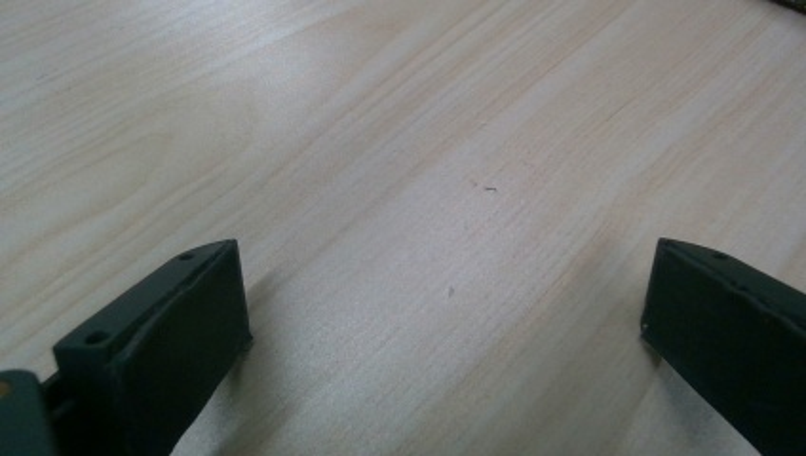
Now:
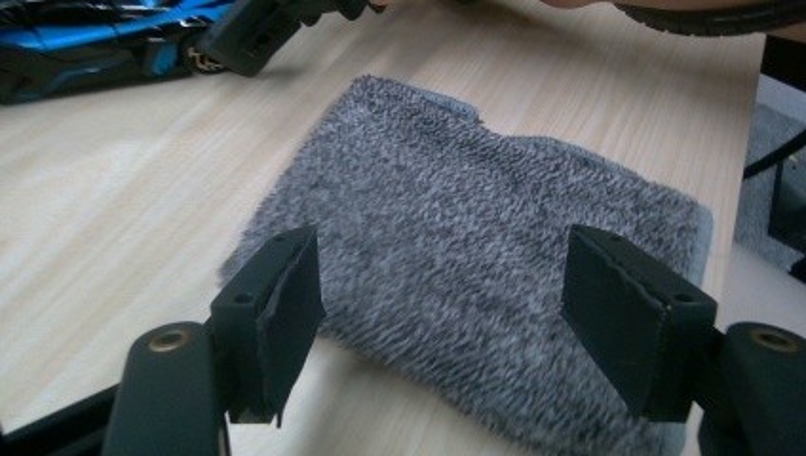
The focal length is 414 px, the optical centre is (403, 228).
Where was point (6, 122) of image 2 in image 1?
out of view
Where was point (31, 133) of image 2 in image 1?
out of view
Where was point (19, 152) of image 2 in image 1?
out of view
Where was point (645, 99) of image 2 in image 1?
out of view
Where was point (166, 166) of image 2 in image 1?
out of view
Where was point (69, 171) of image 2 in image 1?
out of view
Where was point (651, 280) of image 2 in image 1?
on the gripper
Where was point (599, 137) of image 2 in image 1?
out of view
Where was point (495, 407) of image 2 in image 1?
out of view
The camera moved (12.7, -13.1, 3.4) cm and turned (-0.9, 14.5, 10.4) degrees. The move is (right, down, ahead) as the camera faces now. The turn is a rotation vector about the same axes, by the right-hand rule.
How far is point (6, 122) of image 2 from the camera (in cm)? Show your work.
In image 1: out of view, so can't triangulate
Estimated depth ~ 15.9 cm
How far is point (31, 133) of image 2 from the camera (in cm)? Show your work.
In image 1: out of view, so can't triangulate
Estimated depth ~ 15.8 cm
